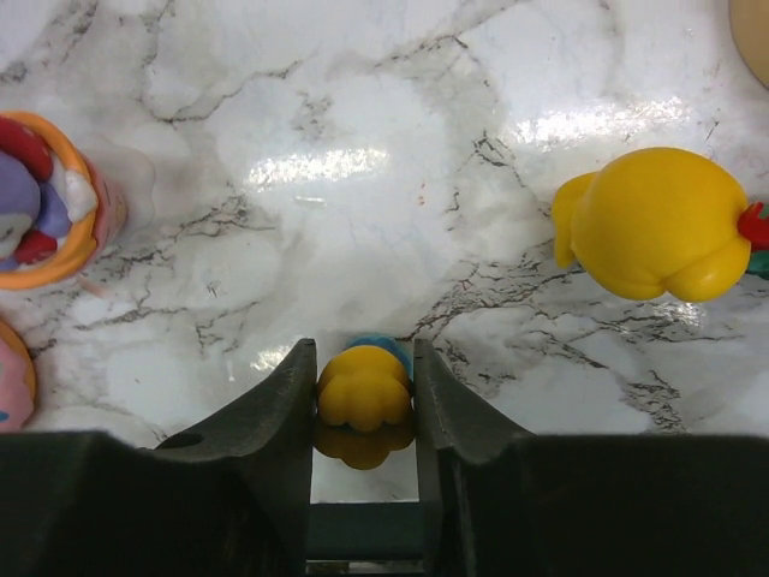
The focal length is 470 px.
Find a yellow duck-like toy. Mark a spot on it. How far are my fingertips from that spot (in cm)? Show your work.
Where the fingertips would meet: at (368, 353), depth ≈ 14.9 cm
Yellow duck-like toy: at (653, 222), depth ≈ 10.3 cm
Ahead = object depth − fingertip depth = 10.3 − 14.9 = -4.6 cm
Right of the fingertips ≈ 6.5 cm
Down from the fingertips ≈ -3.5 cm
Distance = √(ahead² + right² + down²) = √((-4.6)² + 6.5² + (-3.5)²) = 8.7 cm
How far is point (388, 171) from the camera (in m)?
0.159
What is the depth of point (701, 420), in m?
0.158
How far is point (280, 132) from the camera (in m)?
0.161
